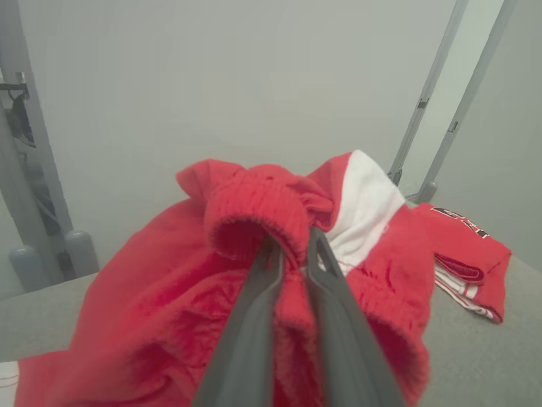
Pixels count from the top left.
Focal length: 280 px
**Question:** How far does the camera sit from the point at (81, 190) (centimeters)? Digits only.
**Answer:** 51.0

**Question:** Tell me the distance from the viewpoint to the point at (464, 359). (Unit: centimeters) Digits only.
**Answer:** 22.7

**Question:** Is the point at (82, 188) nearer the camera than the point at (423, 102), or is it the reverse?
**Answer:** point at (82, 188)

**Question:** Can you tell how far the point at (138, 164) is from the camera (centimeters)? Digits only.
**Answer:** 53.8

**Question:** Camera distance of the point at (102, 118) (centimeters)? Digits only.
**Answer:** 47.2

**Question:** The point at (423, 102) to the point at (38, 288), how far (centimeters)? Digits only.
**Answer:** 112.4

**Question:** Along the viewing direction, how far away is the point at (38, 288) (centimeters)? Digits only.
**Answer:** 51.2

